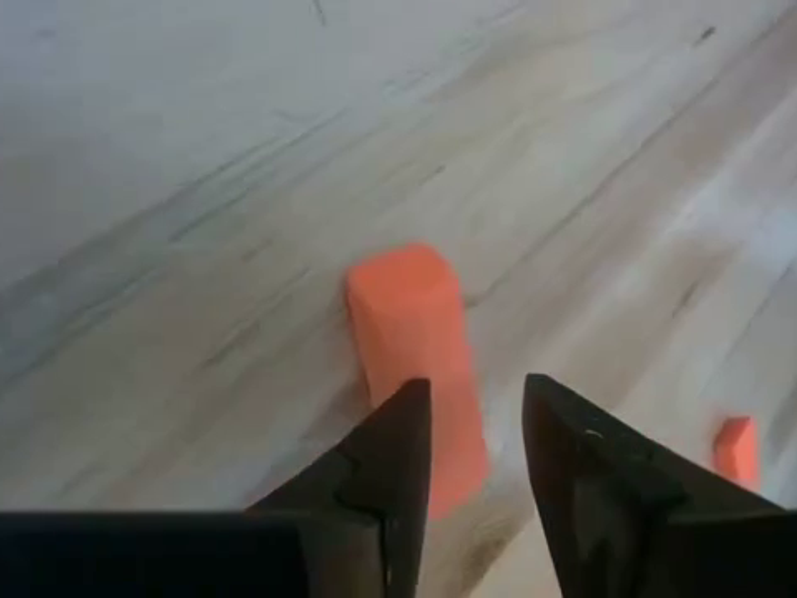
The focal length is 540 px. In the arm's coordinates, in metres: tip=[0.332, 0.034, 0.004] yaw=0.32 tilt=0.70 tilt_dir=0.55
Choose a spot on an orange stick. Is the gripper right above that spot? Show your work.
Orange stick: at (415, 369)
Spot straight below the gripper: (448, 385)
Gap right in the picture ~ -0.009 m
Gap up in the picture ~ 0.005 m
Picture right, in the arm's axes = (cos(yaw), sin(yaw)) = (cos(0.32), sin(0.32)) = (0.949, 0.315)
Picture up, in the arm's axes = (-sin(yaw), cos(yaw)) = (-0.315, 0.949)
Move = gap right * picture right + gap up * picture up = -0.009 * (0.949, 0.315) + 0.005 * (-0.315, 0.949) = (-0.010, 0.002) m
New position = tip + move = (0.332, 0.034) + (-0.010, 0.002) = (0.322, 0.036) m
Length of the move = sqrt((-0.010)**2 + 0.002**2) = 0.010 m
Lined up (within 0.02 m)? 0.010 < 0.02, so yes
